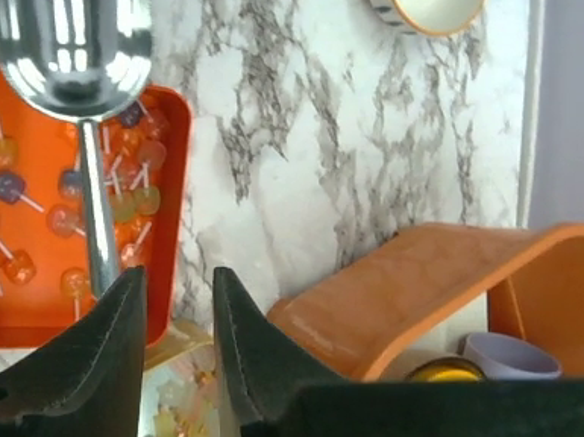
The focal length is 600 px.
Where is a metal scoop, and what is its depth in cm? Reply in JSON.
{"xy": [72, 11], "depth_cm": 22.0}
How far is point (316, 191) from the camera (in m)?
0.526
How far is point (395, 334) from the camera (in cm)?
36.6
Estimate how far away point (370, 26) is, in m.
0.529
